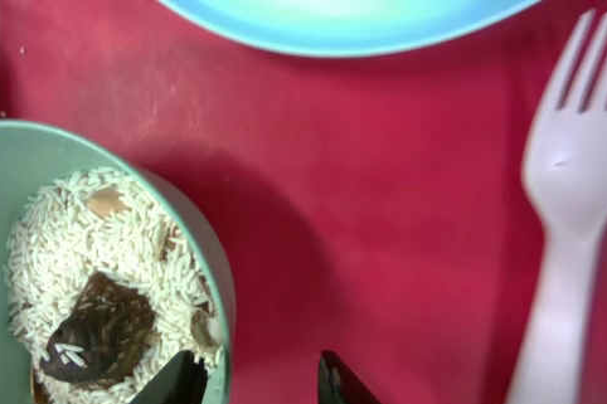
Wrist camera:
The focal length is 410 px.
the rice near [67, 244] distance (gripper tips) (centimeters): 8.8
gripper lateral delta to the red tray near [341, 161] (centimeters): 2.7 to the right
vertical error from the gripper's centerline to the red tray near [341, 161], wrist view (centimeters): 3.3 up
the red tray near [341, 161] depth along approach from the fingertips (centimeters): 5.8
